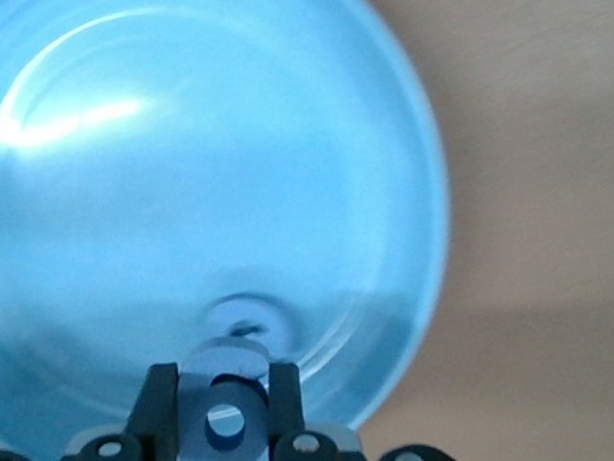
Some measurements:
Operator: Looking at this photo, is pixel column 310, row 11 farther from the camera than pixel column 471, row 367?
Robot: no
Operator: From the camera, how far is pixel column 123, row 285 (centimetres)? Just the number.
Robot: 22.1
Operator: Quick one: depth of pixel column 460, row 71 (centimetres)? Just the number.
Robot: 20.5
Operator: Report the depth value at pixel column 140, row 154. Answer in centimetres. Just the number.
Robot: 21.1
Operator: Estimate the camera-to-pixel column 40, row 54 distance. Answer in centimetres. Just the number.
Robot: 20.3
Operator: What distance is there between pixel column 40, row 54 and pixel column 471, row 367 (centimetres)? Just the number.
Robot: 18.9
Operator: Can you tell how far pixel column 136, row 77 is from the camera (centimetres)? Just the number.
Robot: 20.5
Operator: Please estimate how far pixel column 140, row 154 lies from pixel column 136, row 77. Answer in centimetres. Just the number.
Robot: 2.7
